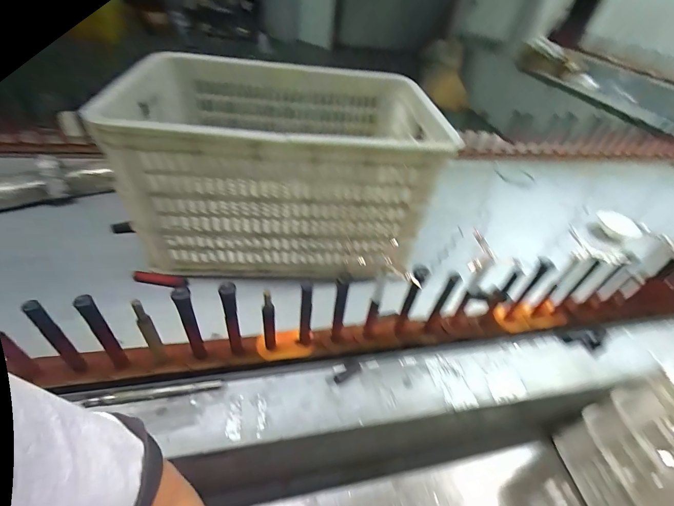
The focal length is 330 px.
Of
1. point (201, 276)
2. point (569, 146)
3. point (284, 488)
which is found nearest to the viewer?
point (284, 488)

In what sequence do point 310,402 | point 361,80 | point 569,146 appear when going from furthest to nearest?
1. point 569,146
2. point 361,80
3. point 310,402

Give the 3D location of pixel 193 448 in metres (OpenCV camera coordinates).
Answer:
(-0.182, 0.246, 0.422)

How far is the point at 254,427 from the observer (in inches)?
17.45

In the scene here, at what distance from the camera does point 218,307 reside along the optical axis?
0.634m

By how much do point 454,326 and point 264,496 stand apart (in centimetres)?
41.6

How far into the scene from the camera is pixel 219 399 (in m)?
0.469

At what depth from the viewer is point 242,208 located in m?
0.547

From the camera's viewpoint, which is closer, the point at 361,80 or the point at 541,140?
the point at 361,80

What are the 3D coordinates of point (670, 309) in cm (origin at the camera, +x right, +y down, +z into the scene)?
(67.0, 11.4, 67.2)

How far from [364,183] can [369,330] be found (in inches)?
9.33

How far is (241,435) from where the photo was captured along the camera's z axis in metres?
0.437

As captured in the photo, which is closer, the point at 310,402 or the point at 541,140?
the point at 310,402

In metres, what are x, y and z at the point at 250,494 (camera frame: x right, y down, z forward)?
(-0.136, 0.380, 0.526)

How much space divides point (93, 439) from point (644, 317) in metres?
0.901

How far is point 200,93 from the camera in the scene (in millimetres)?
734

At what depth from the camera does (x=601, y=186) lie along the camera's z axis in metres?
1.249

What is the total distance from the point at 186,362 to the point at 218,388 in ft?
0.194

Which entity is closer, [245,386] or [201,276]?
[245,386]

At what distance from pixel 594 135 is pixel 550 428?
116.7 cm

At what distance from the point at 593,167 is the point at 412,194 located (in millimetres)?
1122

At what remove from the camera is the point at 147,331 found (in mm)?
427

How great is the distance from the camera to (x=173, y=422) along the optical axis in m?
0.439
